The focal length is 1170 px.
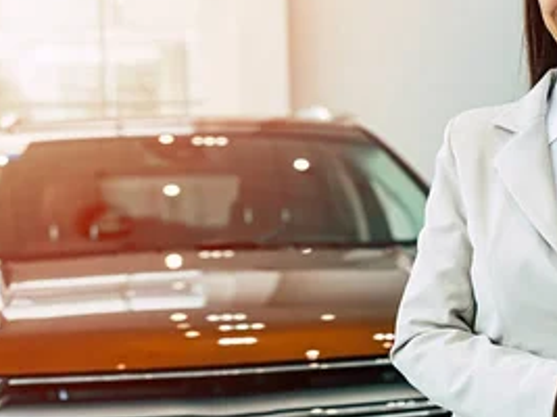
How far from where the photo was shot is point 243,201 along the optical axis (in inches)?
112

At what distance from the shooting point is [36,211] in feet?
9.11

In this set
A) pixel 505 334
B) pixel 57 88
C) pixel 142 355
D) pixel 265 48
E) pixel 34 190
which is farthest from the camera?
pixel 57 88

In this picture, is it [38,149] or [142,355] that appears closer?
[142,355]

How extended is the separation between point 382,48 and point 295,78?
2.15 ft

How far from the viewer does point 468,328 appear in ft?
3.75

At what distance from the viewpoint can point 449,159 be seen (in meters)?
1.17

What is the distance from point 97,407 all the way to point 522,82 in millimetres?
830

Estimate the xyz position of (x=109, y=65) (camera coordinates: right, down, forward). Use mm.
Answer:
(-1605, -1365, 11391)

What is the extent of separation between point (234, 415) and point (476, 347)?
76cm

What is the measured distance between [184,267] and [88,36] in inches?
365

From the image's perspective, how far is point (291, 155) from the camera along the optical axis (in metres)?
3.00

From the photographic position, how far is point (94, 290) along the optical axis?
210 centimetres

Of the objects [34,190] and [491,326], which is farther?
[34,190]

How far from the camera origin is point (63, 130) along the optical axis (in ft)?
10.1

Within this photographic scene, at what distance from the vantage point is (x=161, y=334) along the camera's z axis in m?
1.80

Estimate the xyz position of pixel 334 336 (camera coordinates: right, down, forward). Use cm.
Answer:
(9, 20, 183)

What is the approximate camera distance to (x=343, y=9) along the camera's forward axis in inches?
324

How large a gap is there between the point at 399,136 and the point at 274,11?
123 cm

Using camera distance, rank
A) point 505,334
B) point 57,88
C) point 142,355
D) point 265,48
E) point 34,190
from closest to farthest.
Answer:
point 505,334 < point 142,355 < point 34,190 < point 265,48 < point 57,88

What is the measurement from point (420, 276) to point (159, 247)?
4.79 feet

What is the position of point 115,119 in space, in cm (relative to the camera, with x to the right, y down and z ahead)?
(-43, -23, 314)

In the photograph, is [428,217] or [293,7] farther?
[293,7]
